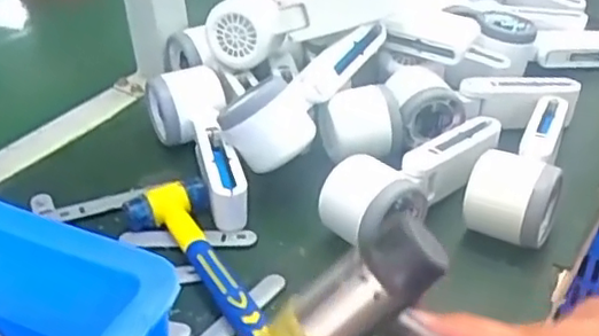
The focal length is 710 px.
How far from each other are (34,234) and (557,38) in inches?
20.65

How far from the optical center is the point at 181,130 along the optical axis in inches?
22.54

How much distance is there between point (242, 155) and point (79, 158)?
0.143 metres

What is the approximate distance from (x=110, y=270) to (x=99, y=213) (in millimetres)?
182

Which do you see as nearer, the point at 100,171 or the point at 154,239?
the point at 154,239

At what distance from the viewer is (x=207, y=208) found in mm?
519

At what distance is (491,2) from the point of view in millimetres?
724

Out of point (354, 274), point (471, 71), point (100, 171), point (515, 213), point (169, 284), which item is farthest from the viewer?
point (471, 71)

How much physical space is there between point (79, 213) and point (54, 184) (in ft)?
0.142

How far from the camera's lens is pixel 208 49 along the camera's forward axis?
1.988 feet

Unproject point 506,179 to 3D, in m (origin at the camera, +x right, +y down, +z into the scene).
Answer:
(0.138, 0.008, 0.468)

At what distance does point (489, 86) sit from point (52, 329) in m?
0.386

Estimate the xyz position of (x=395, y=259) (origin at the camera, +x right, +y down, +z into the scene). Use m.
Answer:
(0.027, 0.026, 0.201)

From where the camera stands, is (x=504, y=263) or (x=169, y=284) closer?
(x=169, y=284)

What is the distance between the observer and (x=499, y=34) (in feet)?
2.130

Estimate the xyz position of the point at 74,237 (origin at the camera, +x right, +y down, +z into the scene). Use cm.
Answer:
(-11.7, 3.6, 36.9)

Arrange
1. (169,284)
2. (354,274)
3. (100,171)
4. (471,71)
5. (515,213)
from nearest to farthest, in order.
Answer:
(354,274), (169,284), (515,213), (100,171), (471,71)

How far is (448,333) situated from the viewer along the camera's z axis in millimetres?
241

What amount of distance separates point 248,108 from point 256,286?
130mm

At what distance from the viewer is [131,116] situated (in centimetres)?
64.0

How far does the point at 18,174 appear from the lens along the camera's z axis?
1.845 feet

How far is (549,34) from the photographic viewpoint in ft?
2.243

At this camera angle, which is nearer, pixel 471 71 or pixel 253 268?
pixel 253 268
